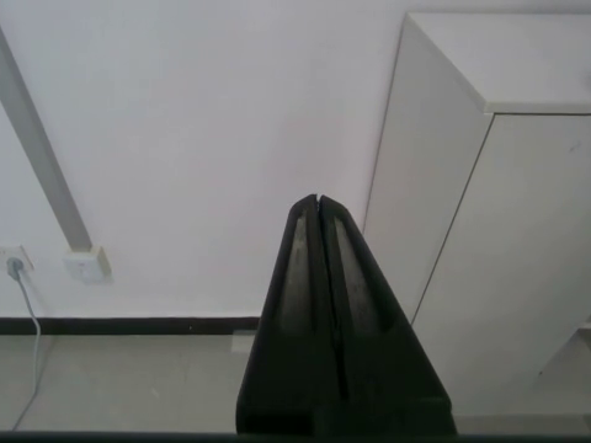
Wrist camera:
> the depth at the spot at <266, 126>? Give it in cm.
59.0 cm
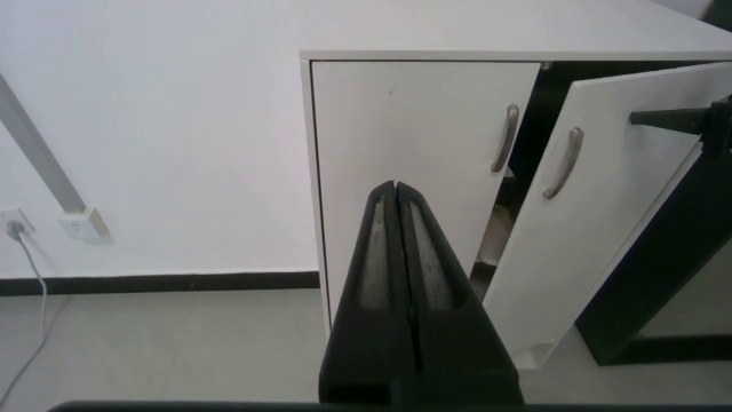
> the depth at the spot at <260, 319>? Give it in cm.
91.5 cm
